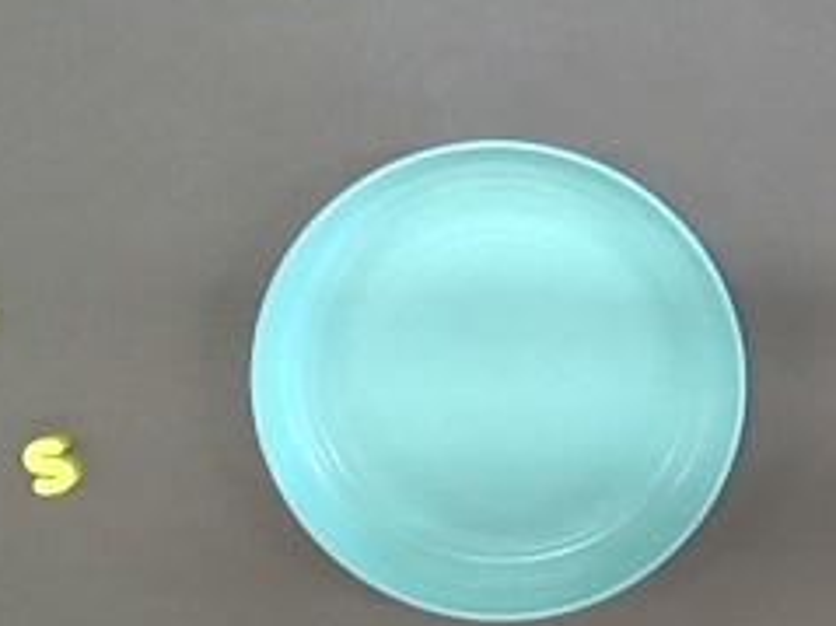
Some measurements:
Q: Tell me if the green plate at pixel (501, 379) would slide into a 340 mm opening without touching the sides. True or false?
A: true
